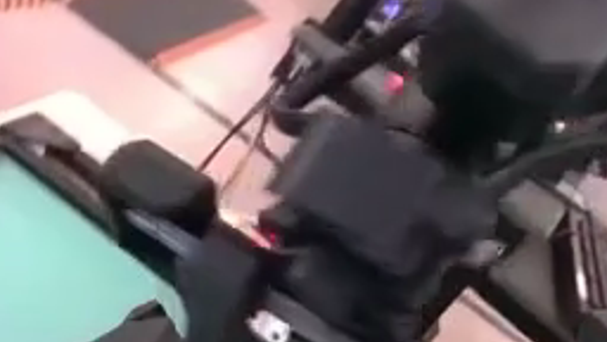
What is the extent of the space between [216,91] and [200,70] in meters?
0.15

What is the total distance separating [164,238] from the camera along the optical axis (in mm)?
278

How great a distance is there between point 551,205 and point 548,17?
0.93 m

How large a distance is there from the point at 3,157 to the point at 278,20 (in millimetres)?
3702

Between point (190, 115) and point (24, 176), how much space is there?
2.24 meters

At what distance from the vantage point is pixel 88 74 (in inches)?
108.49

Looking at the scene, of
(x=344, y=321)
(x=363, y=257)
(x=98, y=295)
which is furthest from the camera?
(x=98, y=295)

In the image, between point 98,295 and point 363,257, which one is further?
point 98,295

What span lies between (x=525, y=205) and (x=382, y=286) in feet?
2.79

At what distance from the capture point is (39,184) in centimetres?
74.2

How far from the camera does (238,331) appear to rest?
0.26m

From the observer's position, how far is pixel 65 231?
0.71 m

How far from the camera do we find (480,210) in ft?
0.78

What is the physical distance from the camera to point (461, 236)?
0.756 feet

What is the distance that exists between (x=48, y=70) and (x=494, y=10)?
2599 millimetres

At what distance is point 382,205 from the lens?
8.97 inches

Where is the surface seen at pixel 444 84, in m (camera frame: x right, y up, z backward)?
(0.047, 0.029, -0.258)

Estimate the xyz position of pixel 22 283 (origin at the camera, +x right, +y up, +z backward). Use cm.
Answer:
(-23.1, -9.3, -62.8)

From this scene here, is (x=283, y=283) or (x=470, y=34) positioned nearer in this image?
(x=470, y=34)

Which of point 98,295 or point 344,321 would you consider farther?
point 98,295

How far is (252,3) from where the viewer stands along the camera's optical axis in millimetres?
4326

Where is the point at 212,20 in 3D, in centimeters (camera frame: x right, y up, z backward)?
(-44.7, 73.4, -380.9)

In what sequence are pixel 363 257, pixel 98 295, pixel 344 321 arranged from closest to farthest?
pixel 363 257 → pixel 344 321 → pixel 98 295
